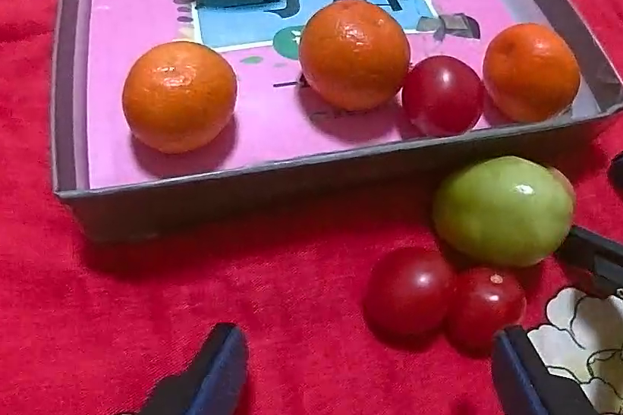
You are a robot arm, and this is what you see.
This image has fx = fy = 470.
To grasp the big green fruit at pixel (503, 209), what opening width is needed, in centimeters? 4.7 centimeters
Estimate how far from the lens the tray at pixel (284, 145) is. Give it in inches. 6.4 inches
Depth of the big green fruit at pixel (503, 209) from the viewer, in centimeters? 14.8 centimeters
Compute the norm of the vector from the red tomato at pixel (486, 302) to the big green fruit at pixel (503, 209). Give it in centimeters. 3.1 centimeters
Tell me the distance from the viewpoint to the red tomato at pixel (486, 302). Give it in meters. 0.150 meters
